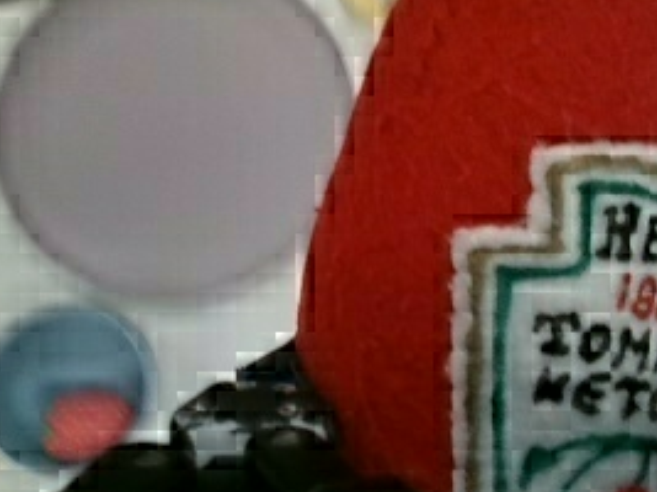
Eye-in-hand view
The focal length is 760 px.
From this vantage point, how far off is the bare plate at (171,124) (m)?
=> Maybe 0.497 meters.
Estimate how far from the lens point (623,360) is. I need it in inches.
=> About 4.7 inches from the camera.
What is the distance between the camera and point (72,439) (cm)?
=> It's roughly 52.7 centimeters from the lens.
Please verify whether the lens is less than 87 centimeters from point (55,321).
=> Yes.
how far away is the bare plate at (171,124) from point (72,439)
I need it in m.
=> Close to 0.229 meters.
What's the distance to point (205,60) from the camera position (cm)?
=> Roughly 49.3 centimeters from the viewpoint.
